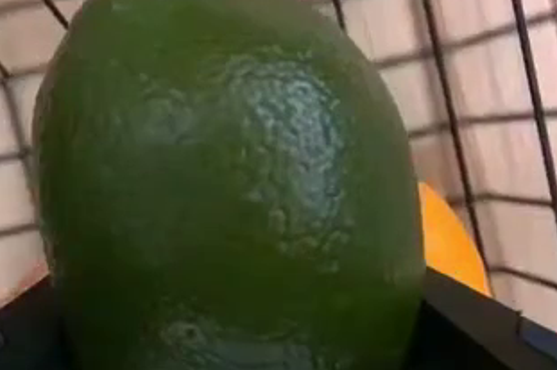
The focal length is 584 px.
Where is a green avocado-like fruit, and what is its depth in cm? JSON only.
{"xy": [230, 208], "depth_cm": 6.4}
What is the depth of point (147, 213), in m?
0.066
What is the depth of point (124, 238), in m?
0.067
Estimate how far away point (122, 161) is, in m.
0.066
